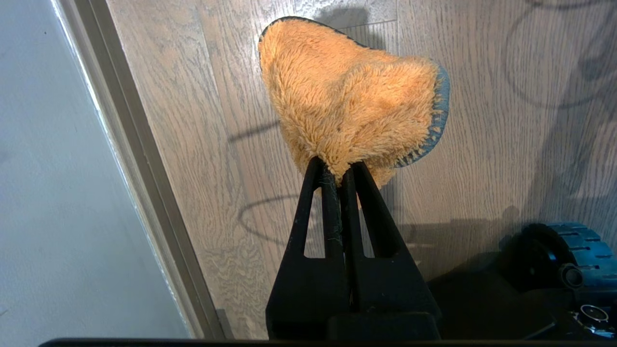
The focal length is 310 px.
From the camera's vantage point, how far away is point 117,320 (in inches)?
15.48

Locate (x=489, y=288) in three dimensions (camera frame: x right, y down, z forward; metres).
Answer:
(0.256, 0.155, 0.442)

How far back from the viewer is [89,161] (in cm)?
37.2

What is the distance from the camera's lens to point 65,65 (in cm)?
34.9

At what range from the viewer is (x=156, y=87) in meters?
0.445

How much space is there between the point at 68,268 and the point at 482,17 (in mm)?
564

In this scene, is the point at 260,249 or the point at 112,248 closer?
the point at 112,248

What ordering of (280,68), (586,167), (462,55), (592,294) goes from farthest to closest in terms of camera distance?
(586,167)
(462,55)
(592,294)
(280,68)

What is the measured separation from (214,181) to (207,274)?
19.5 cm

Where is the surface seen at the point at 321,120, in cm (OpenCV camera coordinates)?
(0.5, -2.5, 13.3)

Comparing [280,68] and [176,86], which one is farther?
[176,86]

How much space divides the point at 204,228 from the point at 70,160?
23.8 centimetres

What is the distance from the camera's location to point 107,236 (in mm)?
390

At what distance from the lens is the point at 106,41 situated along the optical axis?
1.297ft

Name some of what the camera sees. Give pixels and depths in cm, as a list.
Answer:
- cloth [347, 101]: 12.9 cm

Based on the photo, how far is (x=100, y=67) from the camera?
380 millimetres

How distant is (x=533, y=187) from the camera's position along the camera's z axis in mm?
490

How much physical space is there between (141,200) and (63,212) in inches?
4.56
